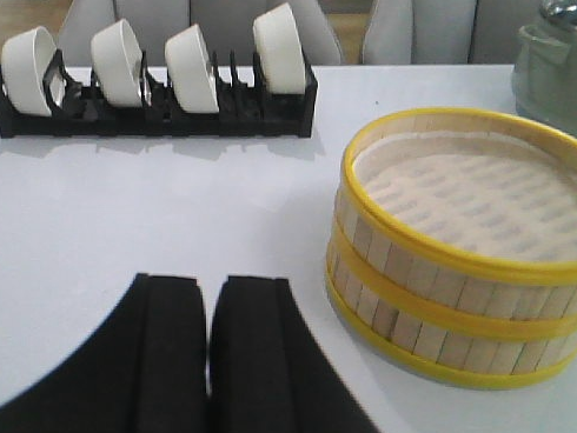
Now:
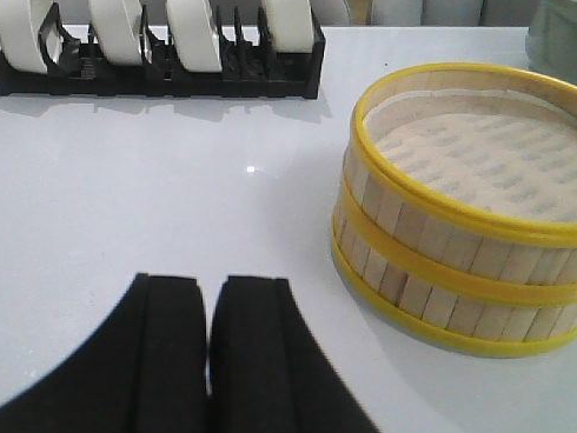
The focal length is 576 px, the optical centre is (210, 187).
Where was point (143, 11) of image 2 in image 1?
[142, 56]
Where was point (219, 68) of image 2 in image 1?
[216, 110]
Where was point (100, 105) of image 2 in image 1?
[102, 145]
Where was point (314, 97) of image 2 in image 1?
[308, 135]
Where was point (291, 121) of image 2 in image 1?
[286, 159]
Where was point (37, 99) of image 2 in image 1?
[41, 140]
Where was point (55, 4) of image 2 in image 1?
[59, 50]
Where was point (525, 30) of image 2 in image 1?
[511, 67]
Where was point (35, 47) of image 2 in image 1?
[40, 93]
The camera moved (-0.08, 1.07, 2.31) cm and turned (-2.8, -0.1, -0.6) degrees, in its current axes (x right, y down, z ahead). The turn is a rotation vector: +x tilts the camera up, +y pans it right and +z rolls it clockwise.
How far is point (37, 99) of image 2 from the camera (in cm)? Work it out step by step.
Same point in image 1: (41, 140)
Lens distortion: small
Corrected for the turn = (41, 140) rotated by (2.8, 0.1, 0.6) degrees = (42, 110)
Shift in y = 110 − 99 = 11 px
Pixels from centre = 110 − 187 = -77 px
Depth = (focal length × move down − pixels from centre × move ahead) ÷ shift = (576 × 1.07 − (-77) × 2.31) ÷ 11 = (616.32 − (-177.87)) ÷ 11 = 794.19 ÷ 11 = 72.2 cm
